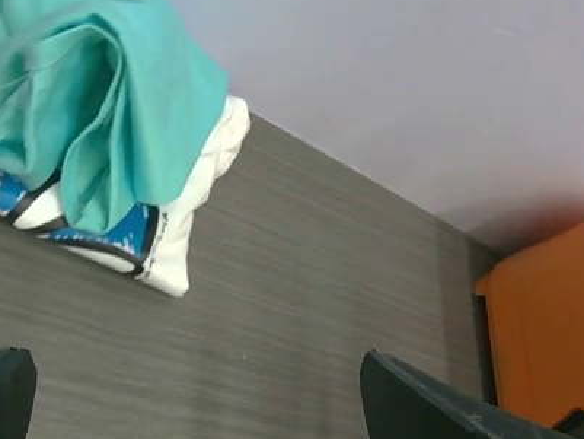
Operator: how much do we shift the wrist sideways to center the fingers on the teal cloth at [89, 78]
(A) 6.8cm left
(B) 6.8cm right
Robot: A
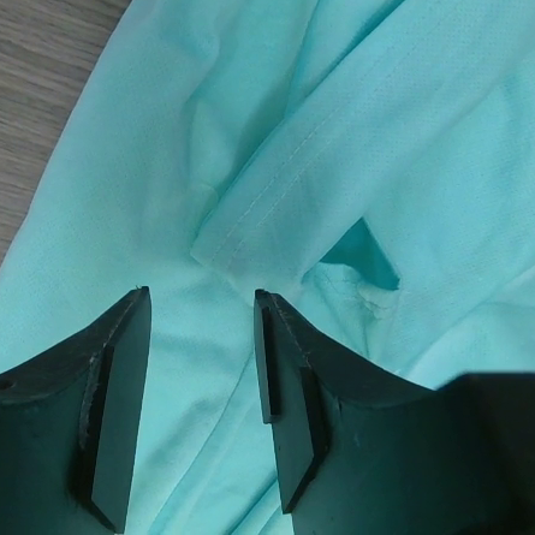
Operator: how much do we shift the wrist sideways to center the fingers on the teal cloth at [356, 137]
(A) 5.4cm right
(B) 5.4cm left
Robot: A
